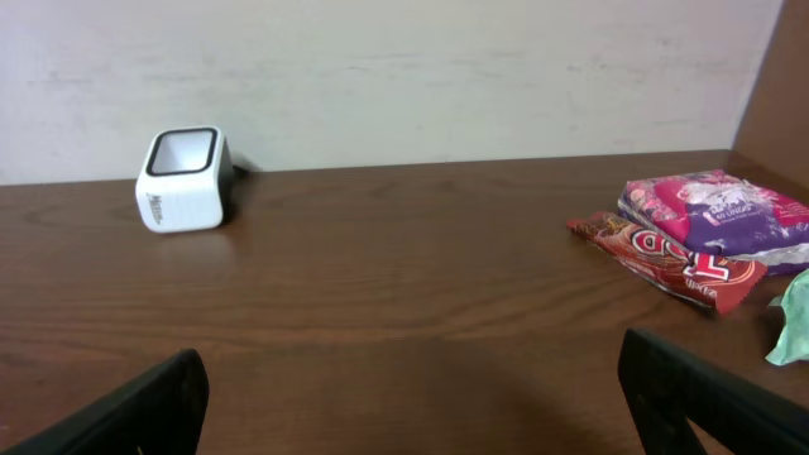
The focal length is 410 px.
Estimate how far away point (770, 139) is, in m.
0.56
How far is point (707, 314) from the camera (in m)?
0.34
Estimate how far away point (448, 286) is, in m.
0.38
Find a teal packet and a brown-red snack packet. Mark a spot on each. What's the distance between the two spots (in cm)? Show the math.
Teal packet: pixel (788, 349), depth ≈ 28.6 cm
Brown-red snack packet: pixel (712, 279), depth ≈ 31.0 cm
Difference in the image plane ≈ 5.7 cm
Depth difference = 31.0 - 28.6 = 2.4 cm
Distance = sqrt(difference in the image plane^2 + depth difference^2) = sqrt(5.7^2 + 2.4^2) = 6.2 cm
